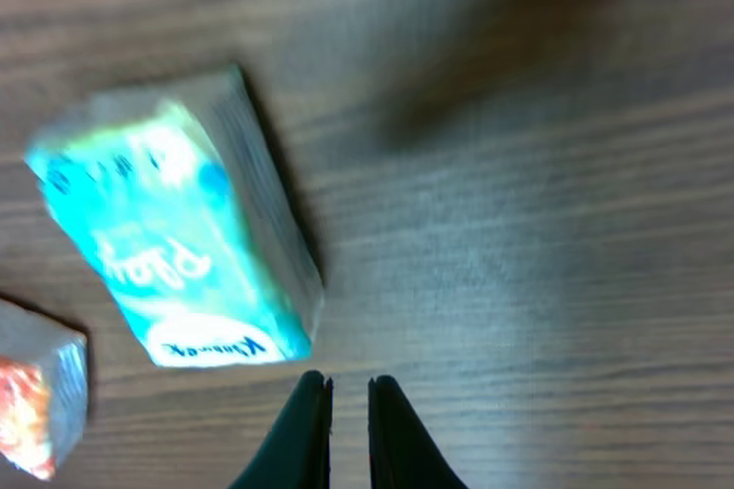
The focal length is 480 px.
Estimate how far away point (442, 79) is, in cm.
10.5
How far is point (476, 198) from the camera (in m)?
0.120
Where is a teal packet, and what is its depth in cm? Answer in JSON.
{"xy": [151, 164], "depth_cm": 9.5}
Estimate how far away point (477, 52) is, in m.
0.101
